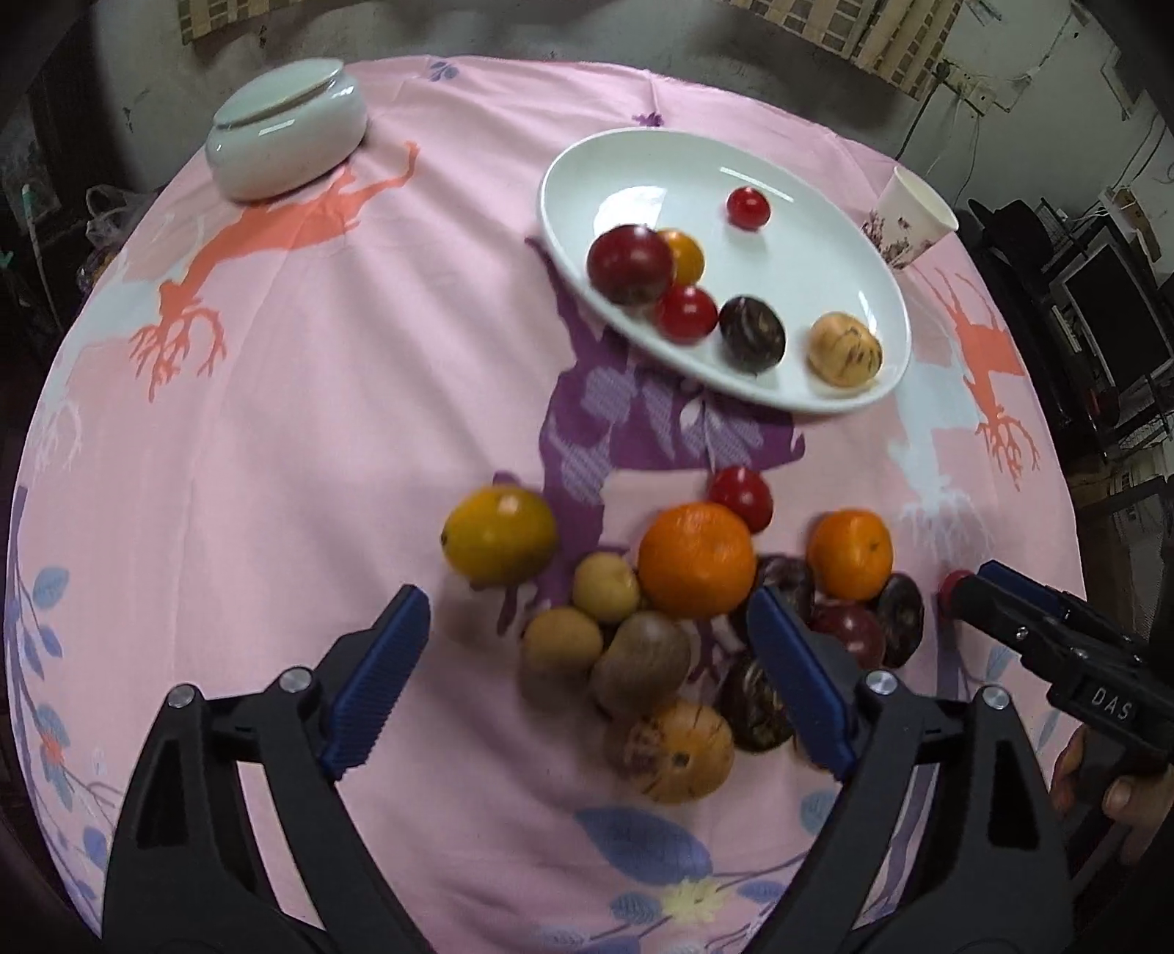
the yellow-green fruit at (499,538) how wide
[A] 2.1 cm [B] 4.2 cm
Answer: [B] 4.2 cm
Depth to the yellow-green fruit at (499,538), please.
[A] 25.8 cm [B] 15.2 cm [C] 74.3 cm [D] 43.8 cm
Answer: [B] 15.2 cm
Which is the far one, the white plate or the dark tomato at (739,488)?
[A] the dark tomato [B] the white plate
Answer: [B] the white plate
